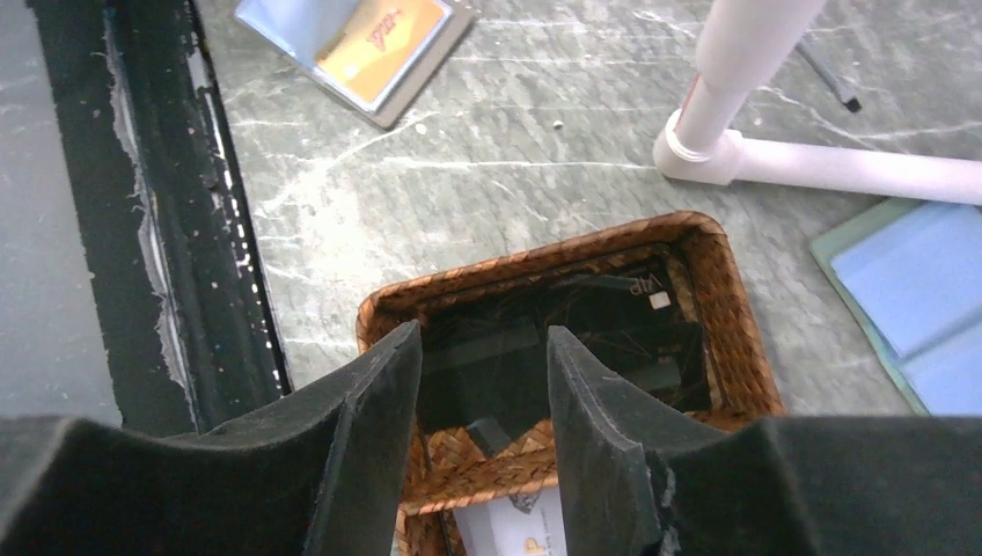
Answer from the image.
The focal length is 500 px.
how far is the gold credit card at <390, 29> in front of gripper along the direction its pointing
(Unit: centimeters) 28.0 centimeters
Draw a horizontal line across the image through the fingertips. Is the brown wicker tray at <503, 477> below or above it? below
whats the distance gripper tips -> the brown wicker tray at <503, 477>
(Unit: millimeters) 138 millimeters
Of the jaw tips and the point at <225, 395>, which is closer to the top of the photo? the jaw tips
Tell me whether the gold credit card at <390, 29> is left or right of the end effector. left
